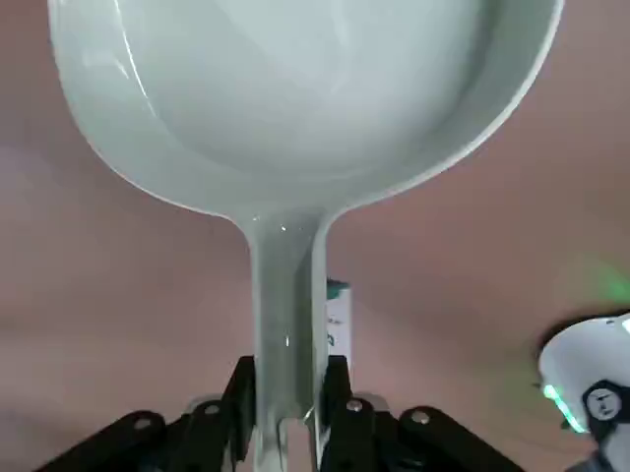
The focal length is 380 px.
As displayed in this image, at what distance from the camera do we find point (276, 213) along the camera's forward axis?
0.499 ft

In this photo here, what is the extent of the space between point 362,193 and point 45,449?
3.165ft

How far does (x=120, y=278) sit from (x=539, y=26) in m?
0.581

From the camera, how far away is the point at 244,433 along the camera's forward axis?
4.68 inches

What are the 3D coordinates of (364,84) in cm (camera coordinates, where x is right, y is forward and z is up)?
(2.6, 20.2, 8.2)

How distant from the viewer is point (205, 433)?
0.315ft

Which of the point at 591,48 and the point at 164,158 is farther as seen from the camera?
the point at 591,48

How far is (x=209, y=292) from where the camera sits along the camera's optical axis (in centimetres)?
56.6

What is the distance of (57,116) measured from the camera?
17.85 inches

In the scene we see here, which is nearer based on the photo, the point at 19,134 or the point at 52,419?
the point at 19,134

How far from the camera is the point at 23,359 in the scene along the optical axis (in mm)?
657

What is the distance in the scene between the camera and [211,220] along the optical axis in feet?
1.671

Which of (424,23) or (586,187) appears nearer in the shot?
(424,23)

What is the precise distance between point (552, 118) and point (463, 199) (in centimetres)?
12.7

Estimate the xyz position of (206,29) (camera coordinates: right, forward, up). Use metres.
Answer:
(-0.059, 0.203, 0.112)

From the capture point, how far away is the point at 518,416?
64.4cm

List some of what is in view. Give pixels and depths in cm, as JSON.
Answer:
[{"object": "dustpan", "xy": [294, 109], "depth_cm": 20.8}]

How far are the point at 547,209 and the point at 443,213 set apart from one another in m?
0.127
